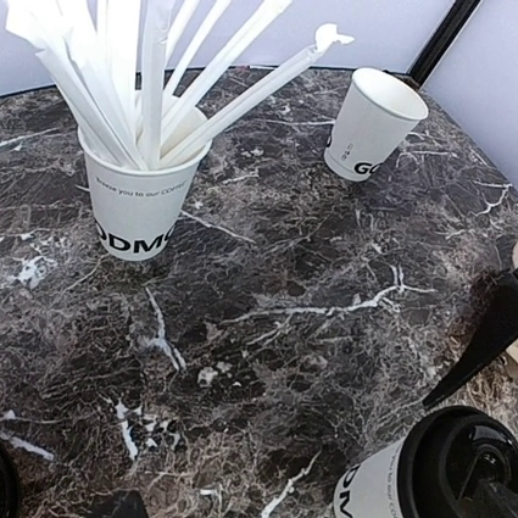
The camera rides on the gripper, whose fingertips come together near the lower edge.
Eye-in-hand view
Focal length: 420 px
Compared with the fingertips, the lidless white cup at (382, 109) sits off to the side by 7.4 centimeters right.
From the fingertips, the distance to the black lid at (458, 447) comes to 12.5 centimeters.
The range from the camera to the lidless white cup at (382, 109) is 37.3 centimeters.
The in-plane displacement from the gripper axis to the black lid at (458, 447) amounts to 7.6 centimeters right and 6.0 centimeters down.
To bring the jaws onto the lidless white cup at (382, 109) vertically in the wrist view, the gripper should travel 9.9 centimeters up.
